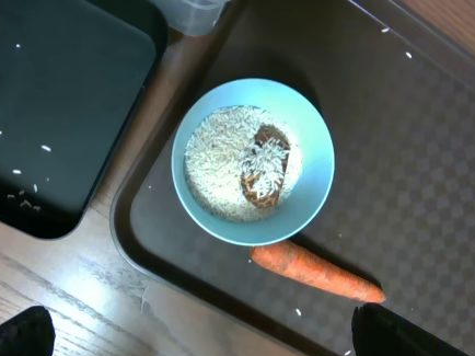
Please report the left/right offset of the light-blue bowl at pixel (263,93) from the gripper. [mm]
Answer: Right: 45 mm.
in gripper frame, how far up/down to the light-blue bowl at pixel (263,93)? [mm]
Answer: Up: 24 mm.
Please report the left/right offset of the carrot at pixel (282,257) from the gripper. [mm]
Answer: Right: 63 mm.
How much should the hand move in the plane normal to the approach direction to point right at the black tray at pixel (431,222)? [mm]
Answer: Right: 211 mm, down: 92 mm.
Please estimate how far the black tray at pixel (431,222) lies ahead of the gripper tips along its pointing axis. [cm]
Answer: About 21.3 cm.
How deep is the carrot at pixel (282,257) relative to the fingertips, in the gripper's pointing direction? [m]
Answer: About 0.162 m.
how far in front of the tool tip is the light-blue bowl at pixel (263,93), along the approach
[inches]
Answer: About 8.1 in.
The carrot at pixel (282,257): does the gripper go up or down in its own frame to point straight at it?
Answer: Down.
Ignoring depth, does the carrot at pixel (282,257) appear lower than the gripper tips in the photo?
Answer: No.
